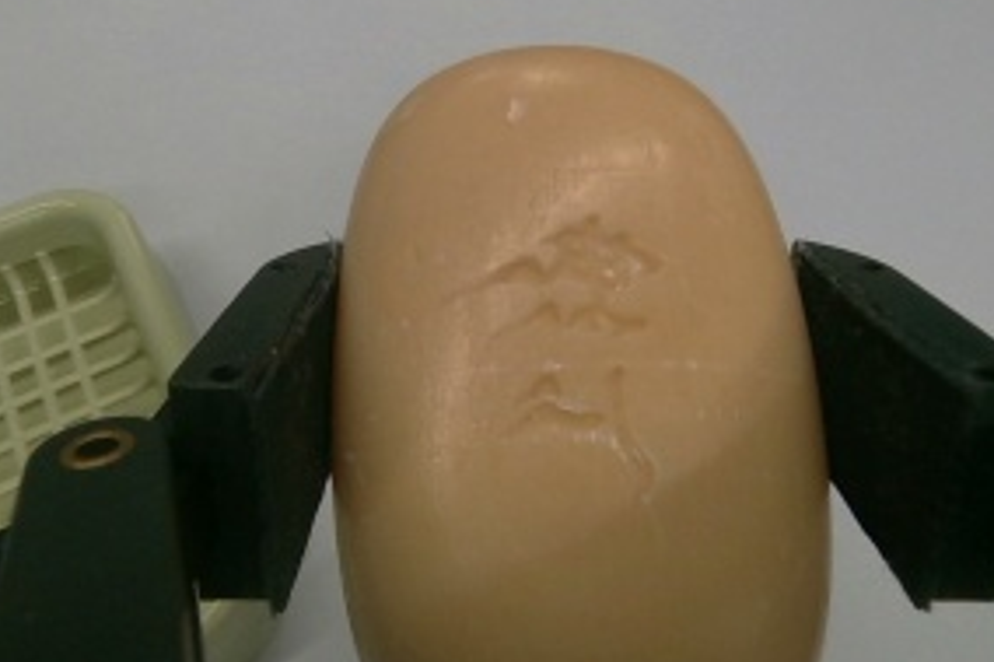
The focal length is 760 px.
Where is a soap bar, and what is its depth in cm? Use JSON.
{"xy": [582, 464], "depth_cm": 7.3}
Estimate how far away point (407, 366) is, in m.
0.08
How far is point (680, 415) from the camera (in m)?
0.07
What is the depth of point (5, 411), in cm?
17.6
